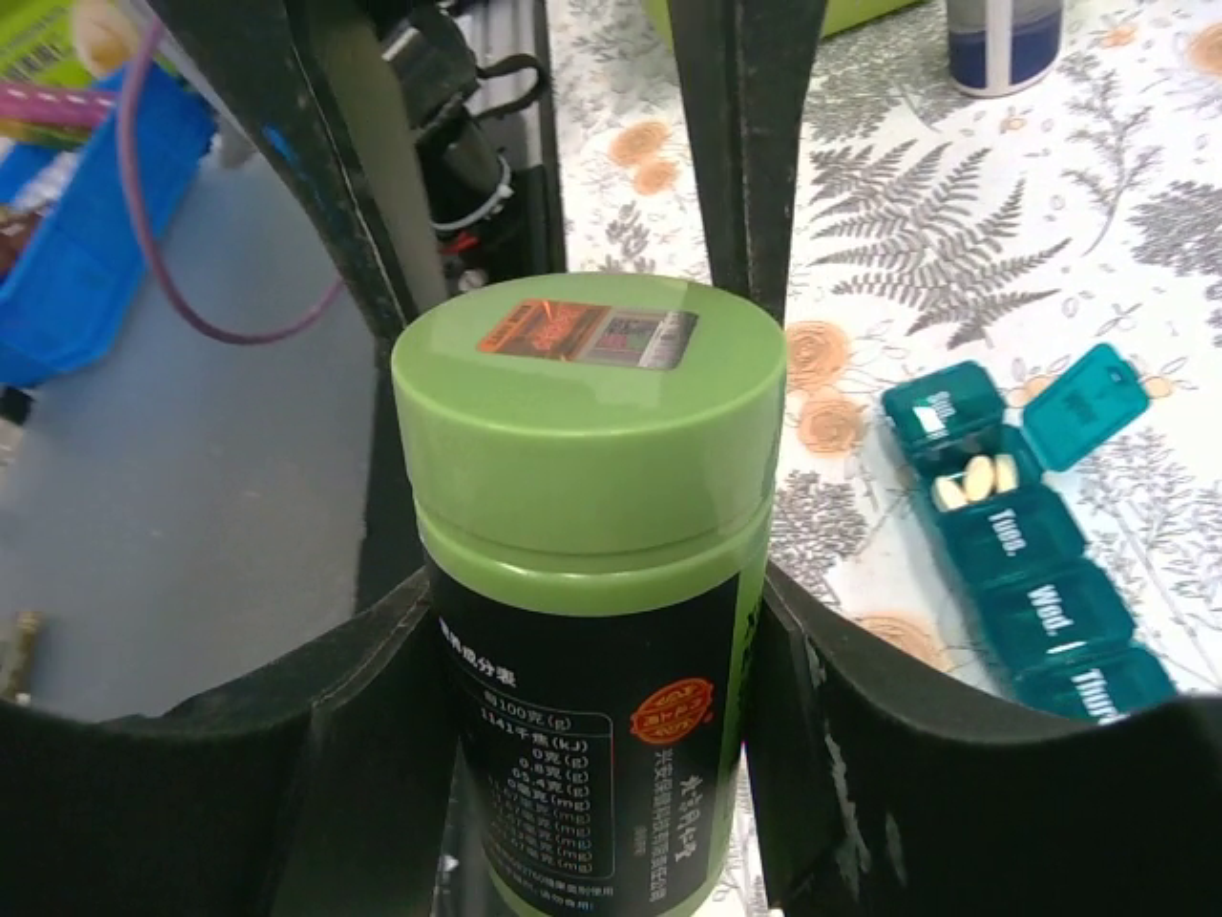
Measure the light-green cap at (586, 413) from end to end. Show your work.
Physical size ~ 4.3 cm
Endpoints: (400, 413), (781, 413)
Size in the image = 781 - 400 = 381 px
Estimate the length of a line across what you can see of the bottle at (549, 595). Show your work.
Physical size ~ 4.3 cm
Endpoints: (434, 595), (758, 595)
Size in the image = 758 - 434 = 324 px
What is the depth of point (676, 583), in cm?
8.8
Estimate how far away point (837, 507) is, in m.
0.301
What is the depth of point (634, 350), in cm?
8.9
